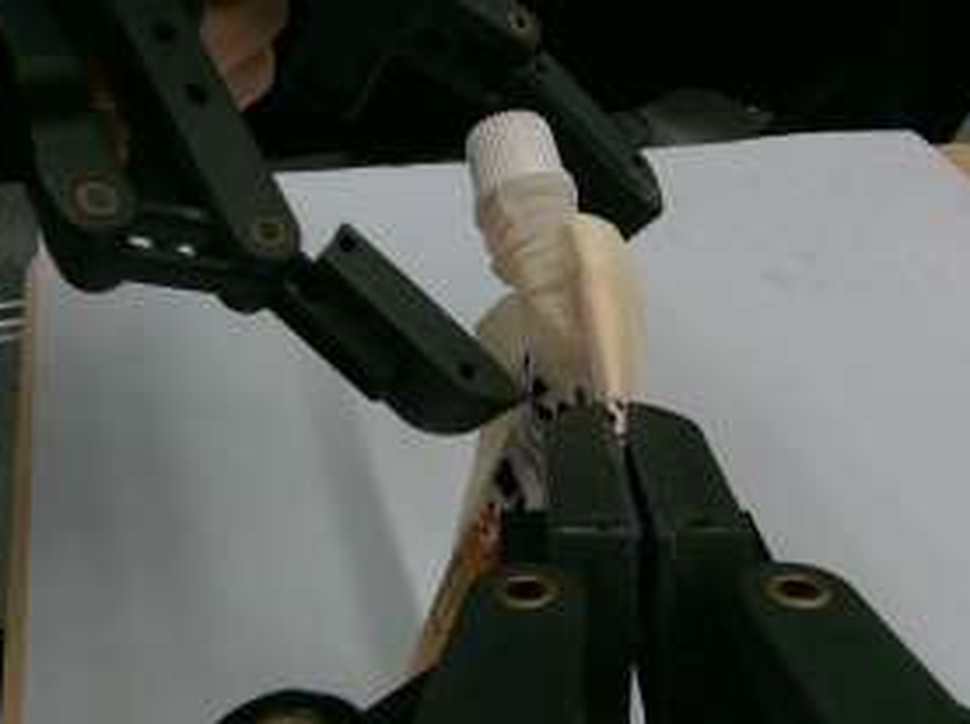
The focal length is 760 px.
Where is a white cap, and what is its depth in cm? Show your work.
Pixel: (509, 141)
Edges: (466, 160), (551, 137)
Apparent size = sqrt((551 - 466)**2 + (160 - 137)**2) = 88 px
Real size ~ 1.4 cm
Depth = focal length * real size / apparent size = 760 * 1.4 / 88 = 12.1 cm
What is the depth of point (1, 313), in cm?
119.1
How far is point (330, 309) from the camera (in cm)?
12.2
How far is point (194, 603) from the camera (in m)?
0.228
